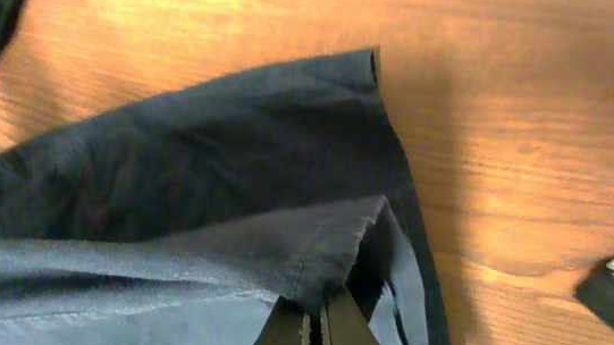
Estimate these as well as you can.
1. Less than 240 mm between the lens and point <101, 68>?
No
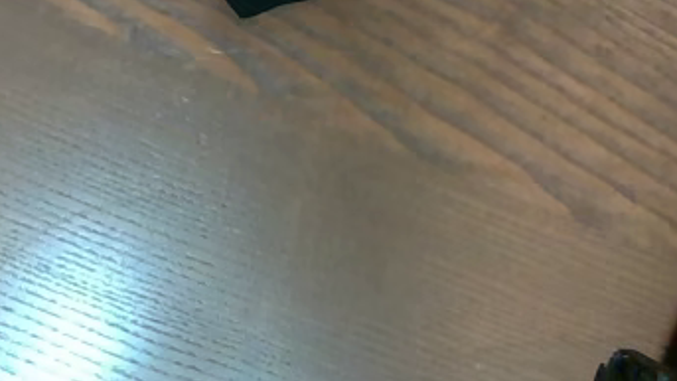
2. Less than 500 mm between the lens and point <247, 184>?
Yes
